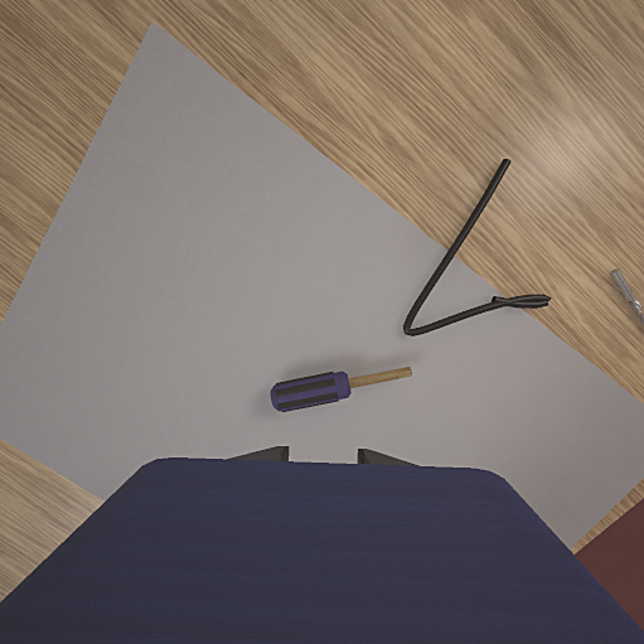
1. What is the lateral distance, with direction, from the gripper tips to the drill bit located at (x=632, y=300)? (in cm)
Maybe 21.8 cm right.
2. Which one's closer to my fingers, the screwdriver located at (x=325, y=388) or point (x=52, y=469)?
It would be the screwdriver located at (x=325, y=388).
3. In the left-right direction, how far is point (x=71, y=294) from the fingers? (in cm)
Close to 19.1 cm left.
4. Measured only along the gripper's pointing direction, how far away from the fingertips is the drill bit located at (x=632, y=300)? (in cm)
That'd be 10.2 cm.
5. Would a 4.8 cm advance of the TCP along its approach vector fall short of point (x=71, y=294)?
yes
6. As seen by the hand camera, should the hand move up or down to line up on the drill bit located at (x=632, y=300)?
Up, toward the drill bit located at (x=632, y=300).
